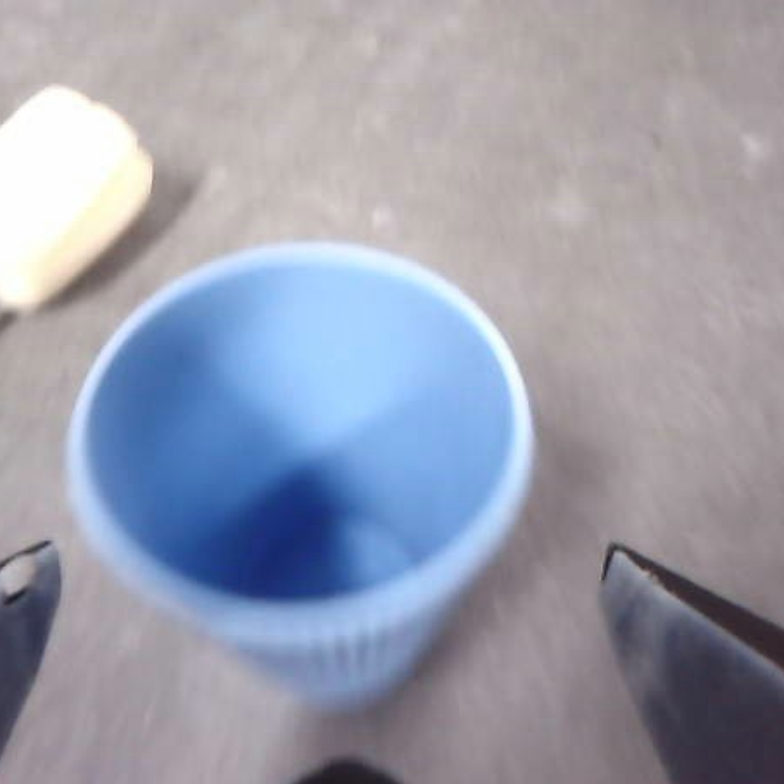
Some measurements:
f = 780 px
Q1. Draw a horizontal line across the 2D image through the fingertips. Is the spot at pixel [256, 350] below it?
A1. No

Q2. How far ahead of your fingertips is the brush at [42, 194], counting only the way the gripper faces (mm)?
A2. Approx. 161 mm

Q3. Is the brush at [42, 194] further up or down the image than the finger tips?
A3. Up

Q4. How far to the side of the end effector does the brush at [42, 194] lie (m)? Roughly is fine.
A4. 0.10 m to the left

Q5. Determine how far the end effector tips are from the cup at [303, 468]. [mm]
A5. Approx. 68 mm

